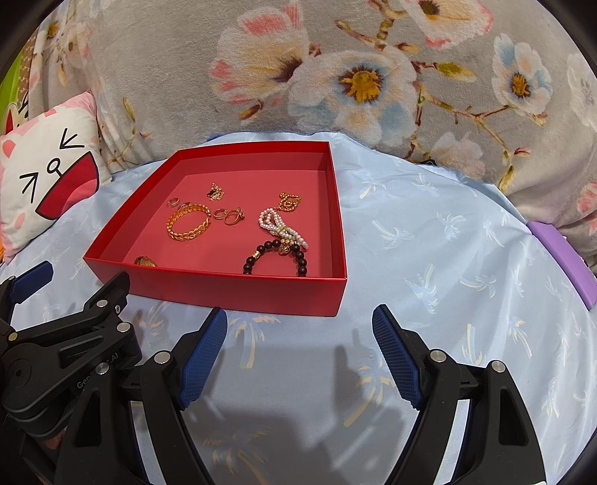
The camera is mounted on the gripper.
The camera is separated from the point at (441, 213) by 25cm.
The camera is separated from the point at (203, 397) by 12cm.
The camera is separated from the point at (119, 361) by 7cm.
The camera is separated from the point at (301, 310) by 17cm.
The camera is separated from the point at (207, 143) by 39cm.
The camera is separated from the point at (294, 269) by 21cm.
